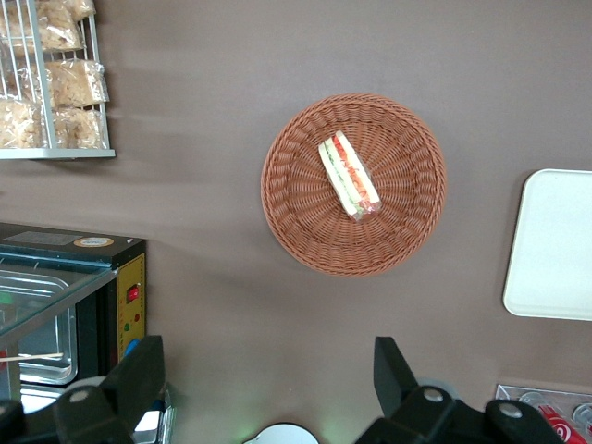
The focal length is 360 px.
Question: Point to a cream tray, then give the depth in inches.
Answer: (556, 240), 25 in

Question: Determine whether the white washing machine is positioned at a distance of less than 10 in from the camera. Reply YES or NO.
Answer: I can't spot any white washing machine.

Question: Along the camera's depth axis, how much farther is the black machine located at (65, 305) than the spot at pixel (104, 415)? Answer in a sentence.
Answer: From the camera, the black machine located at (65, 305) is more distant than the spot at pixel (104, 415) by 14 in.

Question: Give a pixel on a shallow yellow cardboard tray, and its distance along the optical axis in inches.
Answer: I don't see any shallow yellow cardboard tray in this image.

